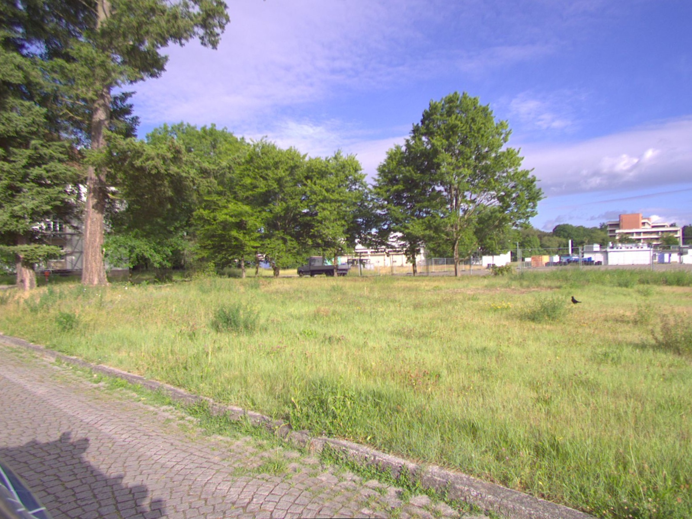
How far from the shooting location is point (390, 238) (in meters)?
30.6

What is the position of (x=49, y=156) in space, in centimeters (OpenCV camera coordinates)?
(-1349, -456, 1960)

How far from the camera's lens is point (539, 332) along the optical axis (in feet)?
27.9

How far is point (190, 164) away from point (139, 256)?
530 cm

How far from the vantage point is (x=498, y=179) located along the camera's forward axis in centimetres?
2677

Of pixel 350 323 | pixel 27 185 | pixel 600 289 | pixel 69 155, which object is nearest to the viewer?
pixel 350 323

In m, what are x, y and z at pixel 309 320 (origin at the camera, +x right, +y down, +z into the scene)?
(-0.87, 1.41, 10.31)

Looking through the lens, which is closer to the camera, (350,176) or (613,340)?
(613,340)

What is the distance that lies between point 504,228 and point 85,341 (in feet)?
83.9

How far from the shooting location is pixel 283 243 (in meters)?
35.6

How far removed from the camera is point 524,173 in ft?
85.0

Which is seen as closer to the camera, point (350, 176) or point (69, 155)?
point (69, 155)

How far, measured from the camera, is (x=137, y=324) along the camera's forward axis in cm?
896

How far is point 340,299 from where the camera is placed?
14667 millimetres

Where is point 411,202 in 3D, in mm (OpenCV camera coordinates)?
(4429, -3746, 29331)

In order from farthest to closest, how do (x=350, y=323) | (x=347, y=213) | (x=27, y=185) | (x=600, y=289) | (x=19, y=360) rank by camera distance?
(x=347, y=213) > (x=27, y=185) > (x=600, y=289) > (x=350, y=323) > (x=19, y=360)

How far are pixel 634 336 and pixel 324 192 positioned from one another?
26853 mm

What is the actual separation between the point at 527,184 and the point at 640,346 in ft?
63.8

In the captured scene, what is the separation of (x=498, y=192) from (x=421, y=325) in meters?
21.4

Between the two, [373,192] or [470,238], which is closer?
[470,238]

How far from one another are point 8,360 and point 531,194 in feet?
81.6

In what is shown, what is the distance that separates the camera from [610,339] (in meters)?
7.72

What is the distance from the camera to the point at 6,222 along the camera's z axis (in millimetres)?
18112
